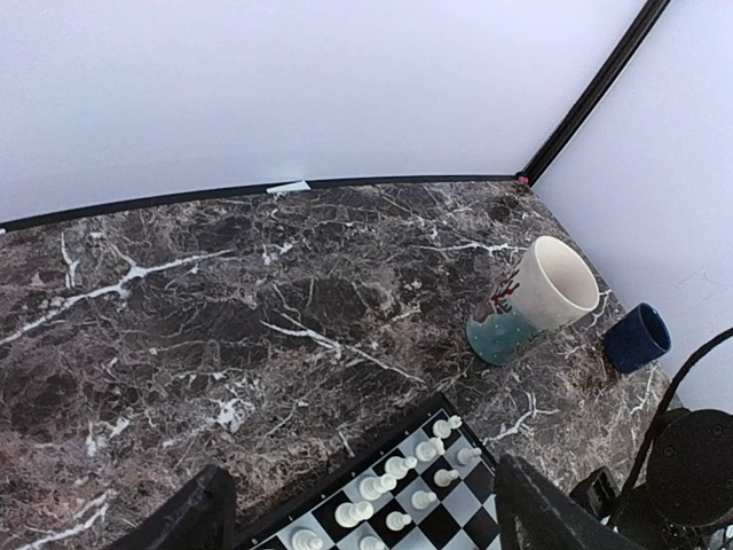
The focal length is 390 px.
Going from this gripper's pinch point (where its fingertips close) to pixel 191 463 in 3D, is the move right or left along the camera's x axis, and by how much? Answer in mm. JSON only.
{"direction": "left", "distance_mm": 128}

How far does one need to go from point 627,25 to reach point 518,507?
0.866 m

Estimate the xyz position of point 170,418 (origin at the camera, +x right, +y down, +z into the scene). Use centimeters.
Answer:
(-14.8, 11.2, 27.4)

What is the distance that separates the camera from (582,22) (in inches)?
19.26

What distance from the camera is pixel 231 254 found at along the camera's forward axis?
392 millimetres

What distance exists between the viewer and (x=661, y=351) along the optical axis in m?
0.454

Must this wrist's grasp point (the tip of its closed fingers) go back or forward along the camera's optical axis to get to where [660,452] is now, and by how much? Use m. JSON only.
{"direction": "forward", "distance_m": 0.050}

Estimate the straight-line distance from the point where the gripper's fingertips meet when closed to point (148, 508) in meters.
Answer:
0.235

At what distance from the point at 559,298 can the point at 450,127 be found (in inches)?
14.52

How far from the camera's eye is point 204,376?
307 millimetres

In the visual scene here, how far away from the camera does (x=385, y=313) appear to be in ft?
1.382

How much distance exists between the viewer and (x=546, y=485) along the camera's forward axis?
0.071 metres

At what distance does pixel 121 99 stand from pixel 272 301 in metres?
0.252

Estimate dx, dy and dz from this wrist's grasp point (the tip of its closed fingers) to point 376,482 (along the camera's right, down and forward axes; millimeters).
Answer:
(13, 105, 183)

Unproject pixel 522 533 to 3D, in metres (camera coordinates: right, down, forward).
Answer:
(0.034, 0.053, 0.064)

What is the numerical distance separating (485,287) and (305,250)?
24.6 cm

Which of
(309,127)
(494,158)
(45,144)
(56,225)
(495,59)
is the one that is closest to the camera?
(45,144)

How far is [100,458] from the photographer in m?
0.231

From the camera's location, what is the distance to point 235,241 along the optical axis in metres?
0.404

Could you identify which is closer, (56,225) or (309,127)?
(56,225)

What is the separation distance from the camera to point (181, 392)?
0.291 m

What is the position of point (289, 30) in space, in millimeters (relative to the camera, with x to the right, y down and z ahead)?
(-68, -246, 337)

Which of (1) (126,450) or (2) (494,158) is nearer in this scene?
(1) (126,450)

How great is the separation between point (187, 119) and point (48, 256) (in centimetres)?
20.0

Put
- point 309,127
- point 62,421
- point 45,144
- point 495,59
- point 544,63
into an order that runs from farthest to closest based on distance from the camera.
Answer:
1. point 544,63
2. point 495,59
3. point 309,127
4. point 45,144
5. point 62,421

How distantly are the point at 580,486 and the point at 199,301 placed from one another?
358 mm
